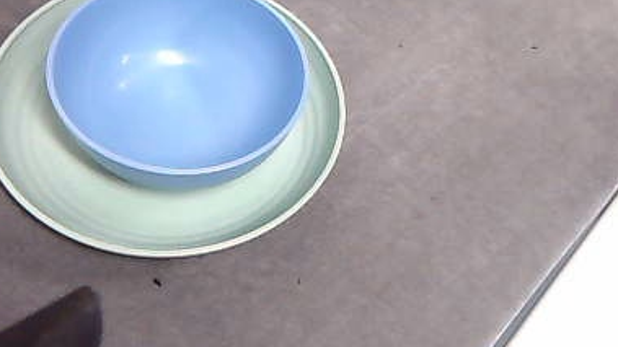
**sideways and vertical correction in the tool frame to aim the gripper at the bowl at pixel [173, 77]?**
Left by 12.7 cm, then down by 6.0 cm

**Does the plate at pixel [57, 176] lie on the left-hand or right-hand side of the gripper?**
Left

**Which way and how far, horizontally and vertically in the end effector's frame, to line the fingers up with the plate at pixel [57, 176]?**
Left by 17.6 cm, then down by 9.7 cm

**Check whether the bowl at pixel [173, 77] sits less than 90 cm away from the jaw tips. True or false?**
True

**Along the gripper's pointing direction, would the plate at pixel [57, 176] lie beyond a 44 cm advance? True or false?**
False

